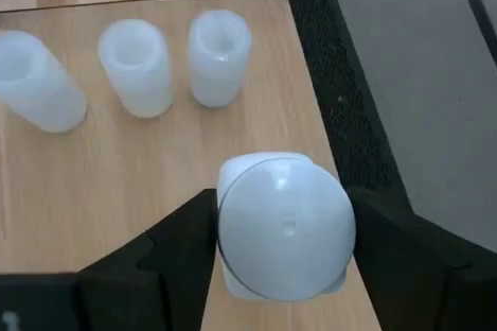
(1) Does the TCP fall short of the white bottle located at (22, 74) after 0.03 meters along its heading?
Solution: yes
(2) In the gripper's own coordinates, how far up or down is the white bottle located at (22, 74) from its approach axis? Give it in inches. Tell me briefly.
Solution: You'd move 1.3 inches up.
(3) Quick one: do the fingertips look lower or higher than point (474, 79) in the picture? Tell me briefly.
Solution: The fingertips are lower in the picture.
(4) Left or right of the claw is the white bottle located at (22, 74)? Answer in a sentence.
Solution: Aligning the TCP with the white bottle located at (22, 74) requires a shift to the left.
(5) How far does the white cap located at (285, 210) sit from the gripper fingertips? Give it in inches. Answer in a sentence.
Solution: From the end effector fingertips to the white cap located at (285, 210) it is 0.9 inches.
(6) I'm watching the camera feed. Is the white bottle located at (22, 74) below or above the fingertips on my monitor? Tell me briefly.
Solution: In the image, the white bottle located at (22, 74) is above the fingertips.
